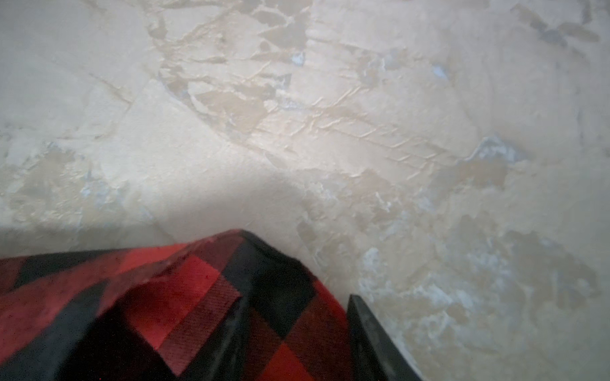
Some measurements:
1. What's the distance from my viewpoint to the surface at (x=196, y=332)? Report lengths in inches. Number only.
3.5
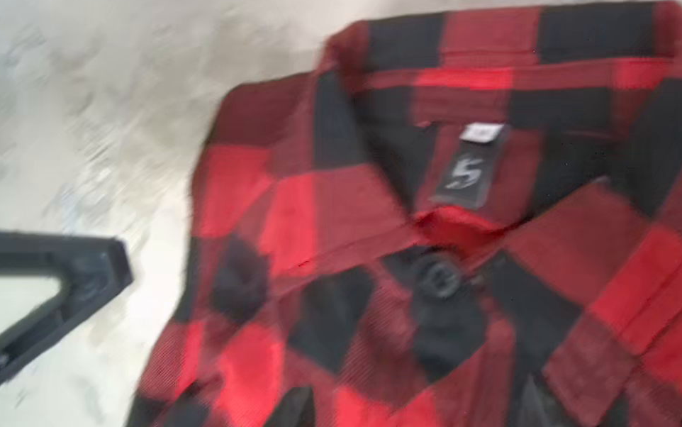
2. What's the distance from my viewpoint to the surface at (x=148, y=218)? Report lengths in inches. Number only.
12.8
